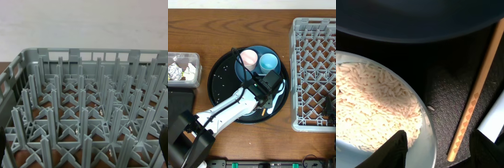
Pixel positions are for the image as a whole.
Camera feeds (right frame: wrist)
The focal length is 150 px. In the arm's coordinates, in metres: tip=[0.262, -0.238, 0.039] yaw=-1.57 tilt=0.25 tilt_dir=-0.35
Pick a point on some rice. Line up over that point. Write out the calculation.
Rice: at (358, 102)
Going straight down, the gripper lands at: (433, 110)
Error right in the picture ≈ -0.061 m
Error up in the picture ≈ 0.012 m
Picture right, in the arm's axes = (cos(yaw), sin(yaw)) = (cos(-1.57), sin(-1.57)) = (0.001, -1.000)
Picture up, in the arm's axes = (-sin(yaw), cos(yaw)) = (1.000, 0.001)
Move = error right × picture right + error up × picture up = -0.061 × (0.001, -1.000) + 0.012 × (1.000, 0.001) = (0.012, 0.061) m
Goal = tip + move = (0.262, -0.238) + (0.012, 0.061) = (0.274, -0.177) m
Distance to move = √(0.012² + 0.061²) = 0.062 m
Lined up before the move (within 0.02 m)? 0.062 ≥ 0.02, so no
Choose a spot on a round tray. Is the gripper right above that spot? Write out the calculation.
Round tray: at (447, 84)
Going straight down, the gripper lands at: (433, 110)
Error right in the picture ≈ 0.012 m
Error up in the picture ≈ 0.024 m
Picture right, in the arm's axes = (cos(yaw), sin(yaw)) = (cos(-1.57), sin(-1.57)) = (0.001, -1.000)
Picture up, in the arm's axes = (-sin(yaw), cos(yaw)) = (1.000, 0.001)
Move = error right × picture right + error up × picture up = 0.012 × (0.001, -1.000) + 0.024 × (1.000, 0.001) = (0.024, -0.012) m
Goal = tip + move = (0.262, -0.238) + (0.024, -0.012) = (0.286, -0.250) m
Distance to move = √(0.024² + (-0.012)²) = 0.027 m
Lined up (within 0.02 m)? 0.027 ≥ 0.02, so no
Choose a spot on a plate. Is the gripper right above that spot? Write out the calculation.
Plate: at (405, 18)
Going straight down, the gripper lands at: (433, 110)
Error right in the picture ≈ -0.021 m
Error up in the picture ≈ 0.075 m
Picture right, in the arm's axes = (cos(yaw), sin(yaw)) = (cos(-1.57), sin(-1.57)) = (0.001, -1.000)
Picture up, in the arm's axes = (-sin(yaw), cos(yaw)) = (1.000, 0.001)
Move = error right × picture right + error up × picture up = -0.021 × (0.001, -1.000) + 0.075 × (1.000, 0.001) = (0.075, 0.021) m
Goal = tip + move = (0.262, -0.238) + (0.075, 0.021) = (0.337, -0.217) m
Distance to move = √(0.075² + 0.021²) = 0.078 m
Lined up (within 0.02 m)? 0.078 ≥ 0.02, so no
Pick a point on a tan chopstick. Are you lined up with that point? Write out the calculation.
Tan chopstick: at (478, 93)
Going straight down, the gripper lands at: (433, 110)
Error right in the picture ≈ 0.039 m
Error up in the picture ≈ 0.017 m
Picture right, in the arm's axes = (cos(yaw), sin(yaw)) = (cos(-1.57), sin(-1.57)) = (0.001, -1.000)
Picture up, in the arm's axes = (-sin(yaw), cos(yaw)) = (1.000, 0.001)
Move = error right × picture right + error up × picture up = 0.039 × (0.001, -1.000) + 0.017 × (1.000, 0.001) = (0.017, -0.039) m
Goal = tip + move = (0.262, -0.238) + (0.017, -0.039) = (0.279, -0.277) m
Distance to move = √(0.017² + (-0.039)²) = 0.043 m
Lined up (within 0.02 m)? 0.043 ≥ 0.02, so no
